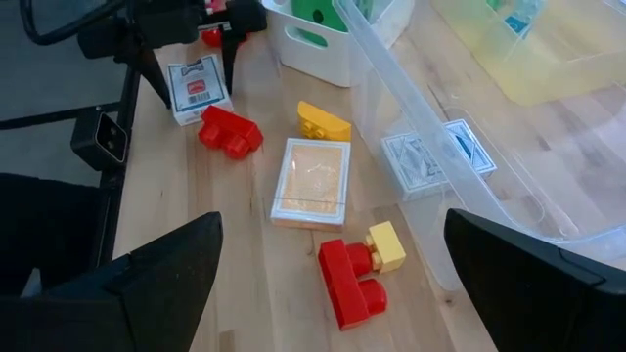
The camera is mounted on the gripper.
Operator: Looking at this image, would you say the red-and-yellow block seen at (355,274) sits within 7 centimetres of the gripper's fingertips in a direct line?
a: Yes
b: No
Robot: b
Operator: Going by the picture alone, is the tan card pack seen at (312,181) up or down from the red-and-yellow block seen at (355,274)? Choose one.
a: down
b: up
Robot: b
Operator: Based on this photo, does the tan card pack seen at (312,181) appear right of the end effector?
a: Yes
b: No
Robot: b
